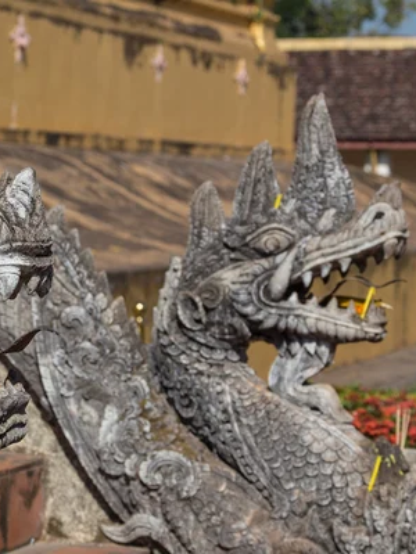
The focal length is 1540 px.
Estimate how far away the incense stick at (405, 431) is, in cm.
637.5
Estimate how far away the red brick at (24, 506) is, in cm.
537.1
